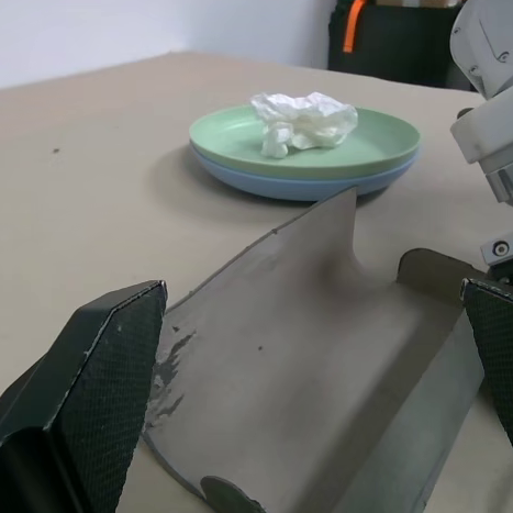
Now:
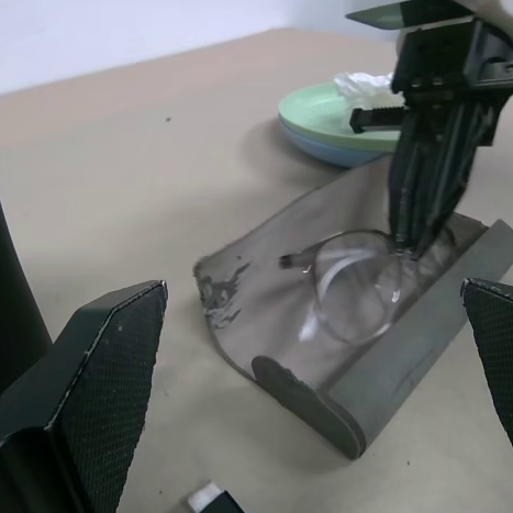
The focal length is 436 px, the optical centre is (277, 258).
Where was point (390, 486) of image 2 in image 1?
out of view
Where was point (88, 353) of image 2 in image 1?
on the gripper
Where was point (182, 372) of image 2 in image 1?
hidden
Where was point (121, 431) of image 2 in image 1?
on the gripper
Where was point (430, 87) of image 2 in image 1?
moved
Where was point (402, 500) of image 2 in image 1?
out of view
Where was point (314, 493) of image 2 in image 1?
out of view
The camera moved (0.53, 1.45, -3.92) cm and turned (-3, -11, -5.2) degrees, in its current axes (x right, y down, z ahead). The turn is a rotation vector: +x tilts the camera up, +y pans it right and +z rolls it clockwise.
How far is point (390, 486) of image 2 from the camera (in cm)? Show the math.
Match in image 1: out of view, so can't triangulate
Estimated depth ≈ 15.3 cm
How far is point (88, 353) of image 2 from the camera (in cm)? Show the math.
Match in image 1: it moves with the camera, so can't triangulate
Estimated depth ≈ 6.5 cm
